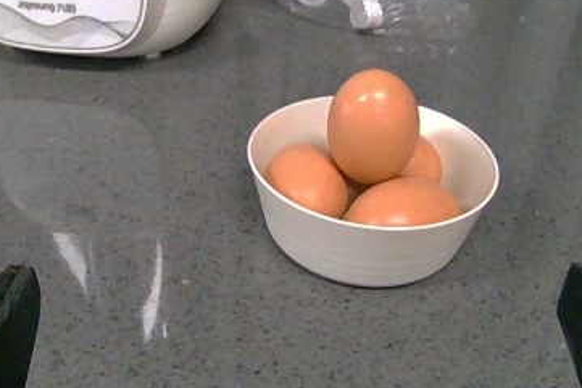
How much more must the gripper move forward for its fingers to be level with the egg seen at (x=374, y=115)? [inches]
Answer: It's 7.1in.
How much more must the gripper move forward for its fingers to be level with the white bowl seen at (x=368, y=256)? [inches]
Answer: It's 5.4in.
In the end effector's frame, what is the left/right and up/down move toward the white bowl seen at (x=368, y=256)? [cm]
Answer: Move the gripper 4.8cm to the right and 11.1cm down.
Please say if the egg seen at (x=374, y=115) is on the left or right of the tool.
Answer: Looks like right.
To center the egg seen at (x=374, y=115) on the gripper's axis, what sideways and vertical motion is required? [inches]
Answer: Aligning the claw with the egg seen at (x=374, y=115) in the end effector's frame takes 2.1in to the right and 2.6in down.
